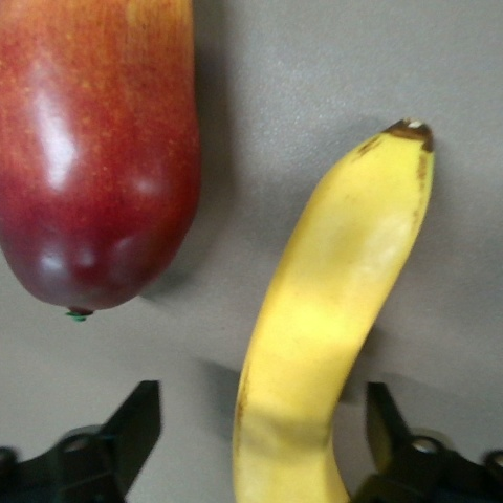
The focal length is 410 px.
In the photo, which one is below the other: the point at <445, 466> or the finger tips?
the point at <445, 466>
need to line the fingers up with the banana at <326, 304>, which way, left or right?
right
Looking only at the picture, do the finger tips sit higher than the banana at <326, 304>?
no
